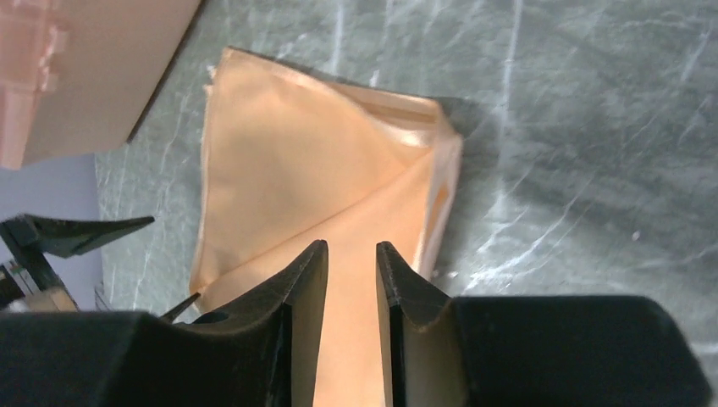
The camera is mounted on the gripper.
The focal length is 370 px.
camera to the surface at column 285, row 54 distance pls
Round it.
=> 10in
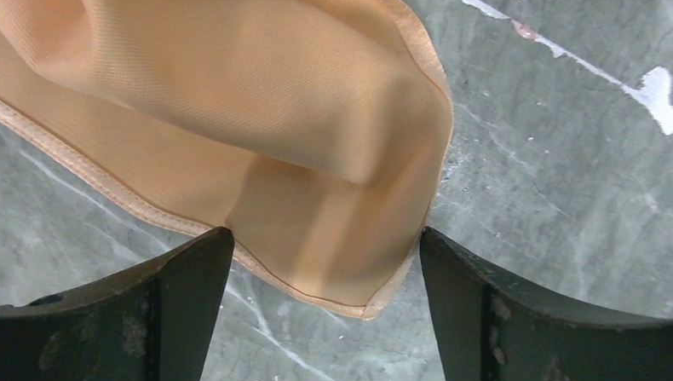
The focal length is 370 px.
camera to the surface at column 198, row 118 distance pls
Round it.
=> 5in
